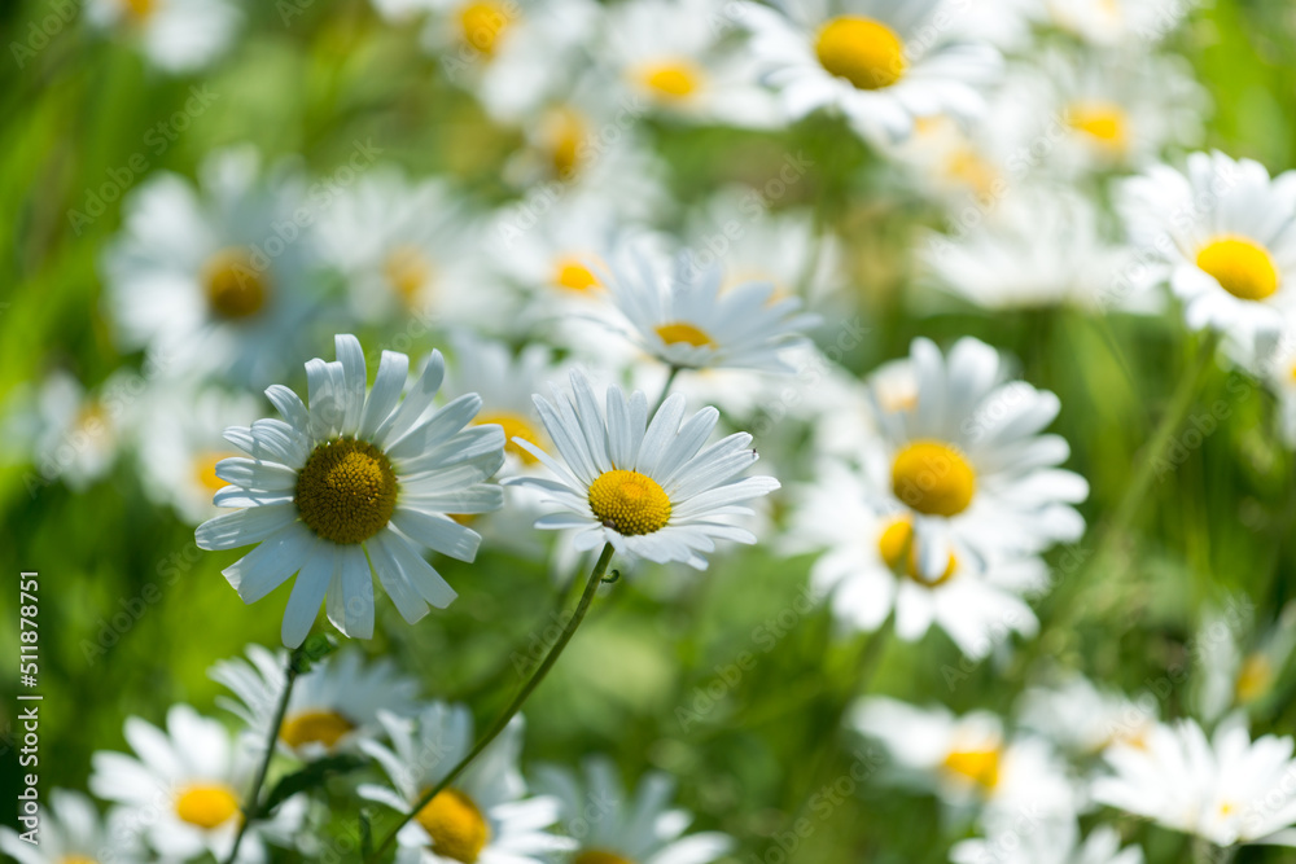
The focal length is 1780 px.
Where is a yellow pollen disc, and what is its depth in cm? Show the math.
Position in the image: (346, 491)
Endpoints: (338, 542), (353, 438)
Size in pixels = √((353 - 338)² + (542 - 438)²) = 105 px
Actual size ≈ 1.6 cm
Depth = focal length × actual size / size in pixels = 1780 × 1.6 / 105 = 27.1 cm
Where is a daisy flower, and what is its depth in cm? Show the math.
Position in the image: (354, 491)
Endpoints: (240, 592), (476, 395)
Size in pixels = √((476 - 240)² + (592 - 395)²) = 307 px
Actual size ≈ 4.6 cm
Depth = focal length × actual size / size in pixels = 1780 × 4.6 / 307 = 26.7 cm
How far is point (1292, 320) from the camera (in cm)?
31.9
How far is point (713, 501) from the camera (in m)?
0.264
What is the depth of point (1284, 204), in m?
0.325
